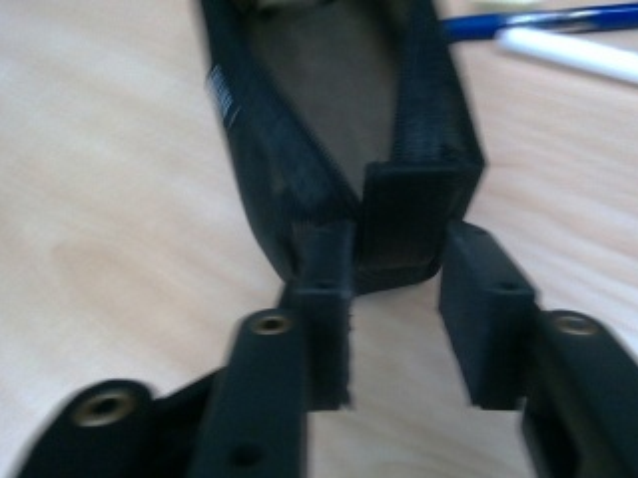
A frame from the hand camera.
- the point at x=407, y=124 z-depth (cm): 12.2
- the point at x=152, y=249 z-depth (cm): 18.7
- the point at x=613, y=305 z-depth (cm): 14.9
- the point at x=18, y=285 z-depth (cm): 18.7
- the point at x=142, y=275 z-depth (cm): 18.1
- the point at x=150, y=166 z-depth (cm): 21.1
